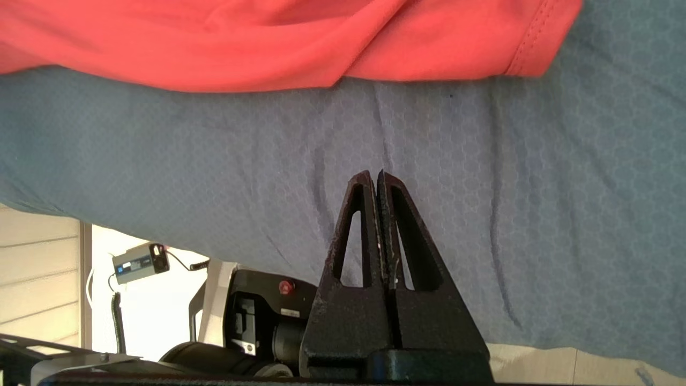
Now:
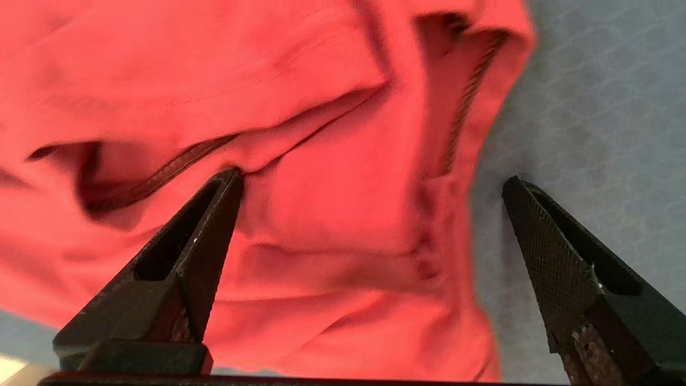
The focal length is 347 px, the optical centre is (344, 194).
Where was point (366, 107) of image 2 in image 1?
out of view
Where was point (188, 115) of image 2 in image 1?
out of view
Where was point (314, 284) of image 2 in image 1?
out of view
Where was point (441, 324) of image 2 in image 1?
out of view
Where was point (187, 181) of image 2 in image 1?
out of view
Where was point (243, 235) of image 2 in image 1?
out of view
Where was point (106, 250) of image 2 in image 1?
out of view
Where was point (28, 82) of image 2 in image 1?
out of view
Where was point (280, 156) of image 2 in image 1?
out of view
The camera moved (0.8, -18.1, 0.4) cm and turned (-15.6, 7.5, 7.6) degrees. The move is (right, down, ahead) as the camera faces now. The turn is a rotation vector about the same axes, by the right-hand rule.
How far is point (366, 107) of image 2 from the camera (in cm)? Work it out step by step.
In image 1: out of view, so can't triangulate
Estimated depth ≈ 9.2 cm
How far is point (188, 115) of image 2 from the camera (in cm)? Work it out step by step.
In image 1: out of view, so can't triangulate
Estimated depth ≈ 9.7 cm
